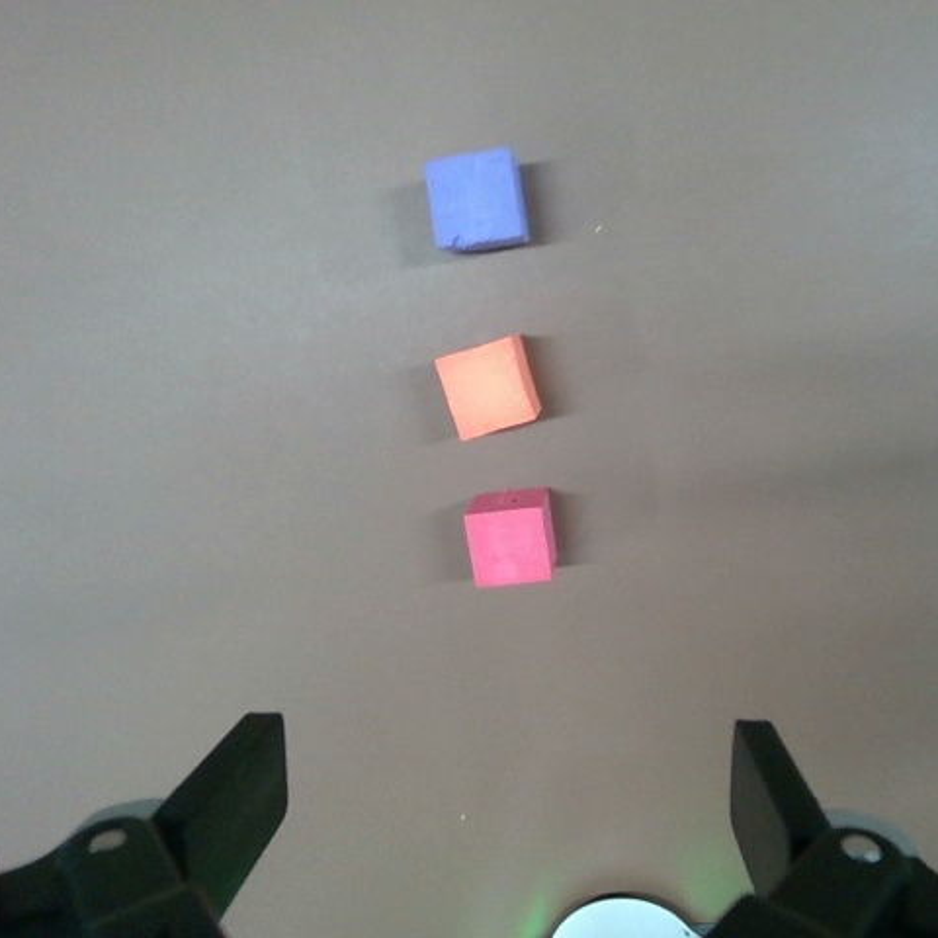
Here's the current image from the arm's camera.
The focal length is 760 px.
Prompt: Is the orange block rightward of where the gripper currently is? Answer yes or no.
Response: no

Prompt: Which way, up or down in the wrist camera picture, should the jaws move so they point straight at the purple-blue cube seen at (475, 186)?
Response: up

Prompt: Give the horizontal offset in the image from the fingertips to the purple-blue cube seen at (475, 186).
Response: left: 46 millimetres

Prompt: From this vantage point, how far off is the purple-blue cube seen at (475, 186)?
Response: roughly 517 millimetres

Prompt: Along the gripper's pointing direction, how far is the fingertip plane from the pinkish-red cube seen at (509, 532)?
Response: roughly 408 millimetres

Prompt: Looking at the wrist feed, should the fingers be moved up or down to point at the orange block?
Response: up

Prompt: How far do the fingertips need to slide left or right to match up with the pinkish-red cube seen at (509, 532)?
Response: left: 27 millimetres

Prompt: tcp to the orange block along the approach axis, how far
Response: roughly 390 millimetres

